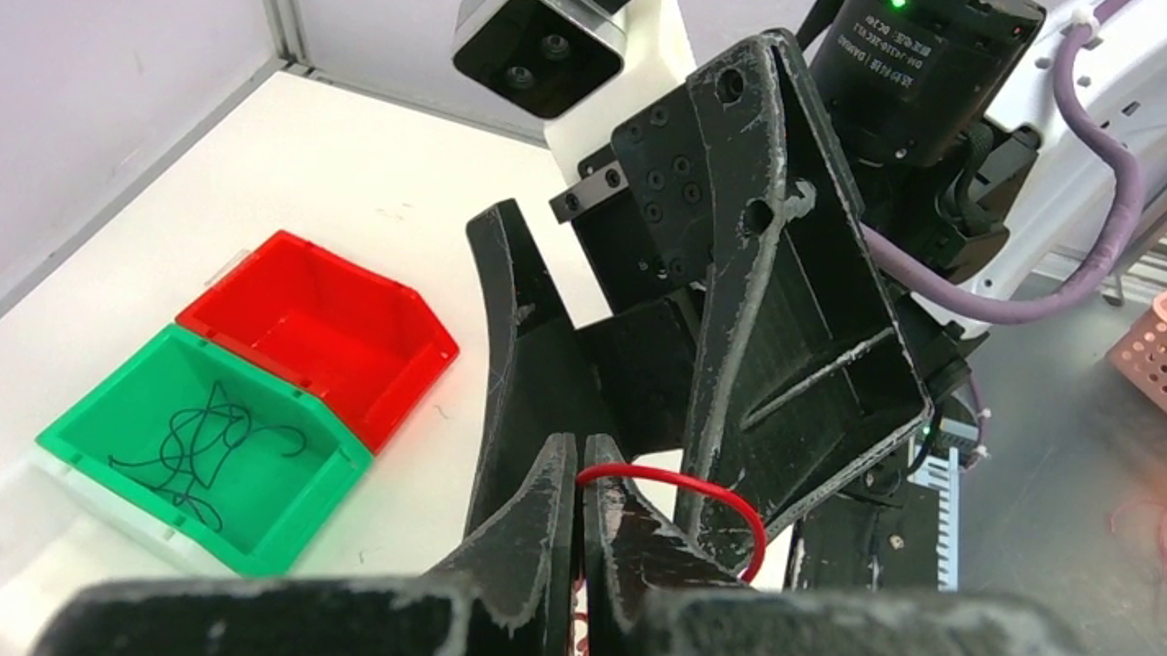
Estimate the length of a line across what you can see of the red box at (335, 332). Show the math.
Physical span ≈ 18.4 cm
Edges: (235, 267), (424, 391)
Apparent span = √((424 − 235)² + (391 − 267)²) = 226 px
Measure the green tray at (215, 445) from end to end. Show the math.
Physical span ≈ 18.4 cm
Edges: (108, 377), (327, 518)
Apparent span = √((327 − 108)² + (518 − 377)²) = 260 px
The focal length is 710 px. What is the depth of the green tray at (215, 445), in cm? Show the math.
Distance = focal length × physical span / apparent span = 710 × 18.4 / 260 = 50.2 cm
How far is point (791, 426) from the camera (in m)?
0.164
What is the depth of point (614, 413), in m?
0.242
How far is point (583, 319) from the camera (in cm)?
67.9
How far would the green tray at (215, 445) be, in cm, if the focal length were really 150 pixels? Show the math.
Distance = focal length × physical span / apparent span = 150 × 18.4 / 260 = 10.6 cm
